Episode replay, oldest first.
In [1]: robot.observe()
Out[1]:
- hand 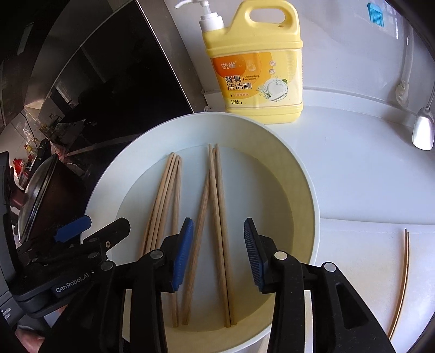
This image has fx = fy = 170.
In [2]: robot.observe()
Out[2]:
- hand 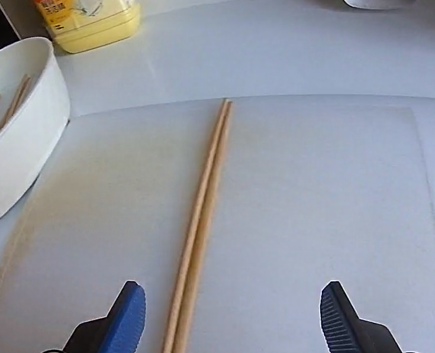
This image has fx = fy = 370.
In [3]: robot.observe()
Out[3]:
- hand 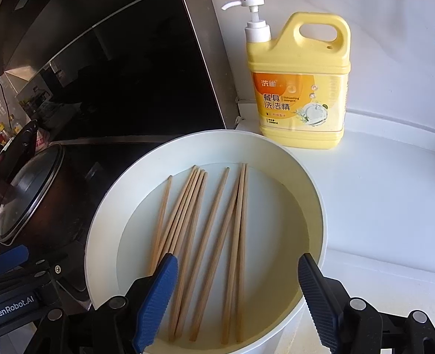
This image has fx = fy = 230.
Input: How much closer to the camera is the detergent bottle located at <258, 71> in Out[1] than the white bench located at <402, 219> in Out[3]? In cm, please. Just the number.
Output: 4.0
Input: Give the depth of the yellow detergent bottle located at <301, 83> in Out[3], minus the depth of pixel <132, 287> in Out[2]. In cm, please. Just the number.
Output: 15.7
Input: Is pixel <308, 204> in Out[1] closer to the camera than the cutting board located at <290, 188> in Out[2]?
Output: Yes
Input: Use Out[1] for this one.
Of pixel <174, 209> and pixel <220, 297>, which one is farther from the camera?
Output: pixel <174, 209>
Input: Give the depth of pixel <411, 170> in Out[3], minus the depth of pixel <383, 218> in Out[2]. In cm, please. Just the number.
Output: 6.1
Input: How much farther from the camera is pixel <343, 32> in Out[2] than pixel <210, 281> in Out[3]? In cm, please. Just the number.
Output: 13.2
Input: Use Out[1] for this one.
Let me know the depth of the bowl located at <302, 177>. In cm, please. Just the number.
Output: 13.4
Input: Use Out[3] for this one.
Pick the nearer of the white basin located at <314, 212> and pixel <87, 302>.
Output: white basin located at <314, 212>
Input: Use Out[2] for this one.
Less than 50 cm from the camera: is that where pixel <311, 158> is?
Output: Yes
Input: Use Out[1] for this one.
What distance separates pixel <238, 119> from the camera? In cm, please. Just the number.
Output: 19.1
